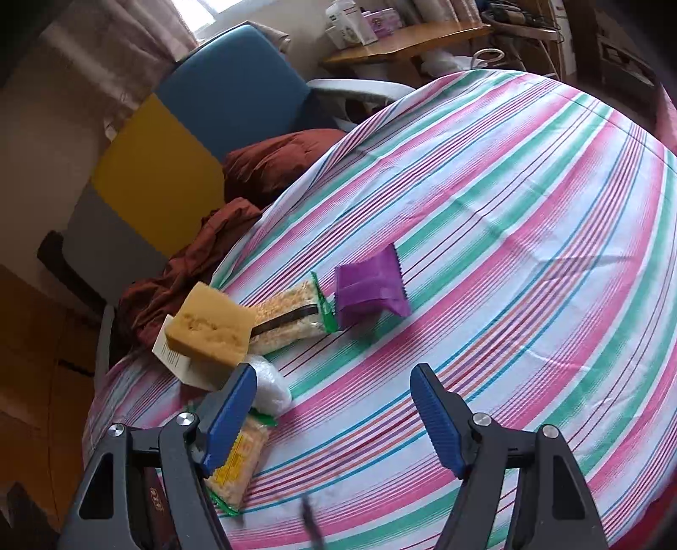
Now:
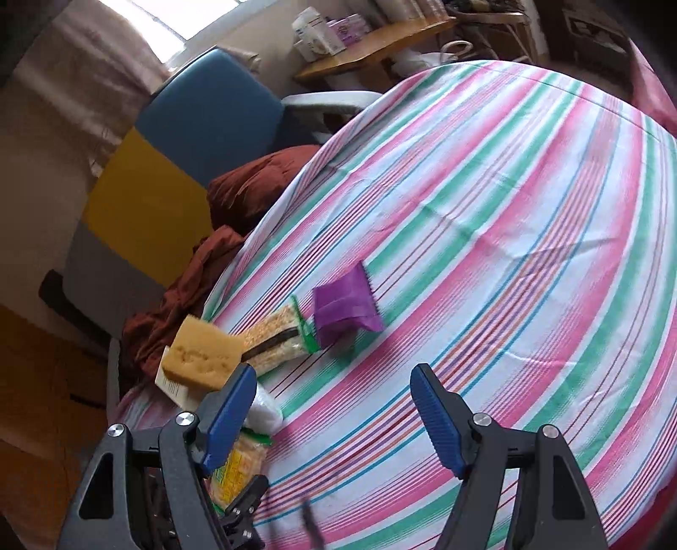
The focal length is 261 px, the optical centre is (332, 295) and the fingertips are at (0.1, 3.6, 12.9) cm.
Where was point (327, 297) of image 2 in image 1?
[351, 277]
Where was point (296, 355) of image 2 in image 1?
[313, 334]
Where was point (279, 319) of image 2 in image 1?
[297, 295]
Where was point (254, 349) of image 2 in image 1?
[267, 323]
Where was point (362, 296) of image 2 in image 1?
[391, 278]
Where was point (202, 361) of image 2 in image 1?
[211, 331]
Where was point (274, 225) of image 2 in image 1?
[294, 201]
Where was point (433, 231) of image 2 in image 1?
[463, 225]
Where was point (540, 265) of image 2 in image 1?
[564, 271]
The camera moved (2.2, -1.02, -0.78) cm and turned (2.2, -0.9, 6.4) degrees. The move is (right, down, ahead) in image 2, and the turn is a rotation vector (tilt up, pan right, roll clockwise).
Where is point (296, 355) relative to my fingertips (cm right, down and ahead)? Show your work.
Match in image 1: (313, 334)
Lens distortion: small
With the camera's turn undone = (313, 334) rotated by (-2.2, 0.9, -6.4) degrees = (322, 346)
Parallax in x = 322 − 296 = 26 px
Pixels from centre = 322 − 332 = -10 px
Depth = (focal length × move right − pixels from centre × move ahead) ÷ parallax = (261 × 2.2 − (-10) × (-0.78)) ÷ 26 = (574.2 − 7.8) ÷ 26 = 566.4 ÷ 26 = 21.8 cm
Right of the camera ≈ -3.1 cm
Down from the camera ≈ 5.2 cm
From the fingertips = (right, down, depth) − fingertips = (-3.1, 5.2, 21.8) − (0.1, 3.6, 12.9) = (-3.2, 1.6, 8.9) cm
Would the fingertips close on that exact spot? no
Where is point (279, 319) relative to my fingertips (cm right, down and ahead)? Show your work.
Match in image 1: (297, 295)
Lens distortion: small
With the camera's turn undone = (297, 295) rotated by (-2.2, 0.9, -6.4) degrees = (302, 309)
Parallax in x = 302 − 279 = 23 px
Pixels from centre = 302 − 332 = -30 px
Depth = (focal length × move right − pixels from centre × move ahead) ÷ parallax = (261 × 2.2 − (-30) × (-0.78)) ÷ 23 = (574.2 − 23.4) ÷ 23 = 550.8 ÷ 23 = 23.9 cm
Right of the camera = (x − centre x) × depth ÷ focal length = (279 − 332) × 23.9 ÷ 261 = -4.9 cm
Down from the camera = (y − centre y) × depth ÷ focal length = (319 − 295) × 23.9 ÷ 261 = 2.2 cm
From the fingertips = (right, down, depth) − fingertips = (-4.9, 2.2, 23.9) − (0.1, 3.6, 12.9) = (-5.0, -1.4, 11.0) cm
Would the fingertips close on that exact spot? no
